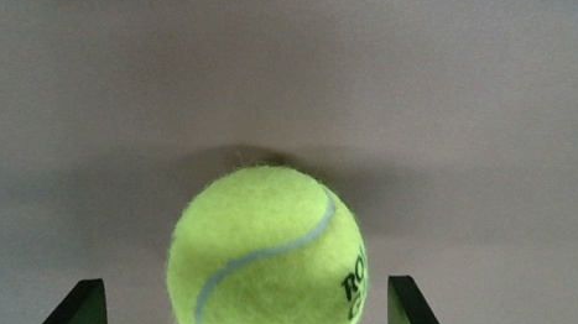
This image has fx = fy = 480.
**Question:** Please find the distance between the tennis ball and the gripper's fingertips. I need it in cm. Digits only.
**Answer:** 3.2

